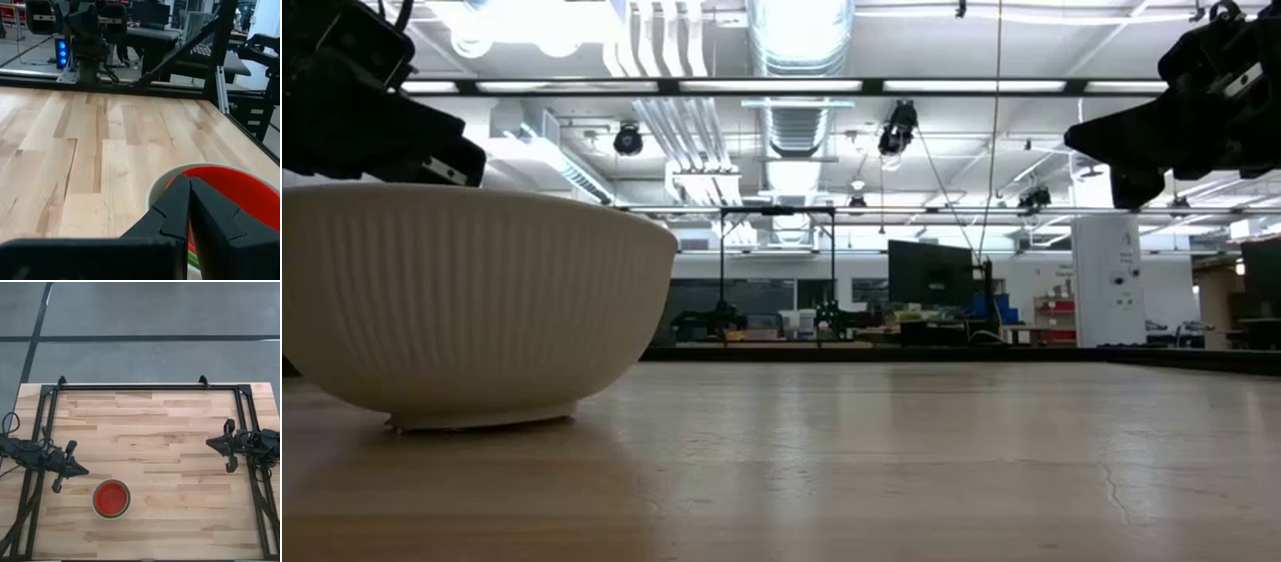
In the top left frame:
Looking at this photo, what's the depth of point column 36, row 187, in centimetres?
~33.7 centimetres
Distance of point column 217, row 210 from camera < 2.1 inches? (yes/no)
no
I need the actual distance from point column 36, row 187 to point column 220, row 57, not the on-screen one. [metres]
~0.583 metres
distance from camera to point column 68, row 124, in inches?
~19.2 inches
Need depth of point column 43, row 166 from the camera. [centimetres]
~37.8 centimetres
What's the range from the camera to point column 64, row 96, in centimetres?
~59.5 centimetres
